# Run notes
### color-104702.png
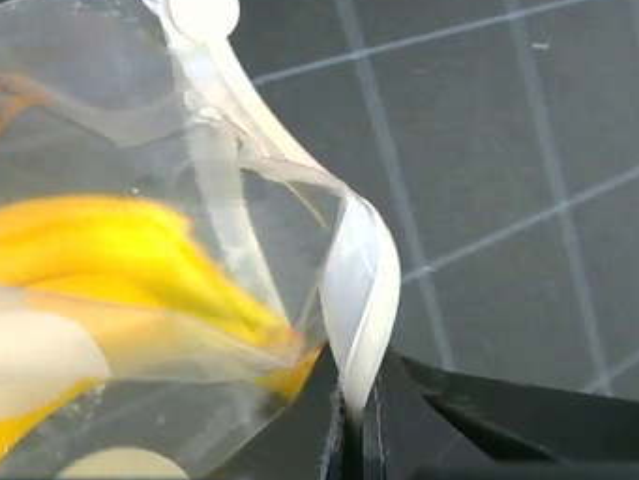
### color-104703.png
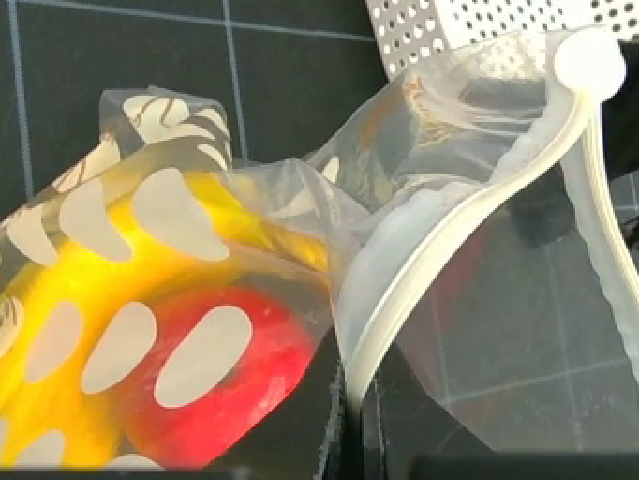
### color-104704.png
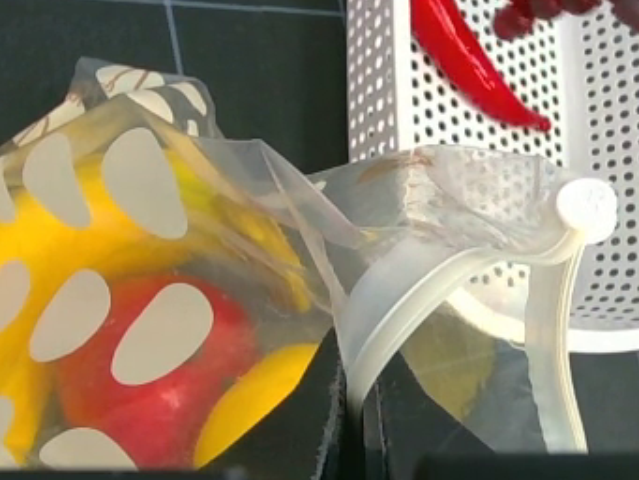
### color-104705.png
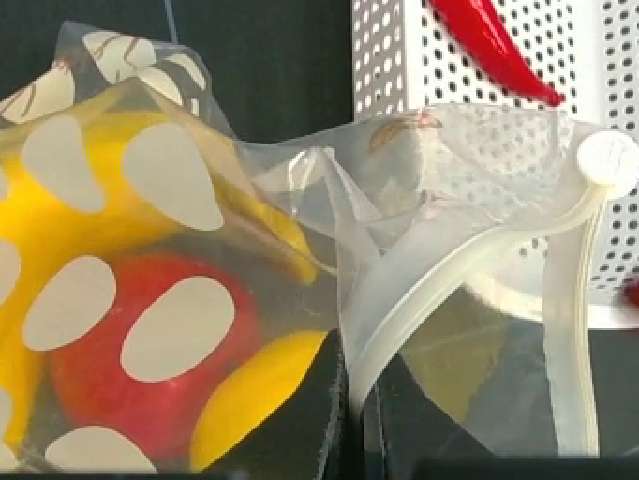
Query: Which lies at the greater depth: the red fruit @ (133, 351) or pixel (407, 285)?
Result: The red fruit @ (133, 351).
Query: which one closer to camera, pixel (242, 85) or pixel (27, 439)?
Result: Pixel (27, 439).
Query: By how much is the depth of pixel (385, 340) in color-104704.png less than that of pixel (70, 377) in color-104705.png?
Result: 11.2 centimetres.
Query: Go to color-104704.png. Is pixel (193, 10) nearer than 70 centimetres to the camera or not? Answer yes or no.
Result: Yes.
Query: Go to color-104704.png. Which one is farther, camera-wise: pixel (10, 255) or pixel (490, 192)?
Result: Pixel (10, 255).
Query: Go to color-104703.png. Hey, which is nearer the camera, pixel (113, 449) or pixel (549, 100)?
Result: Pixel (549, 100).
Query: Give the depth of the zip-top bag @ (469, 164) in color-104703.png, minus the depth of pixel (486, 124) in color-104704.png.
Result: -32.5 centimetres.
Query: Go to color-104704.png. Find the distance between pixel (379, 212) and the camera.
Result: About 16.2 centimetres.
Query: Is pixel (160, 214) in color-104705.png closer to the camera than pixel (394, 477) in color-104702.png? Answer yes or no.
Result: No.
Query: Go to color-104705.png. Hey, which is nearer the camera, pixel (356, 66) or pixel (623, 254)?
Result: Pixel (356, 66).
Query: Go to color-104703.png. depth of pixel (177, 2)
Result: About 37.9 centimetres.
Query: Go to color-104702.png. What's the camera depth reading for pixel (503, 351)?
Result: About 38.7 centimetres.
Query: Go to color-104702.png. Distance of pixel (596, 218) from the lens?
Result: About 42.1 centimetres.
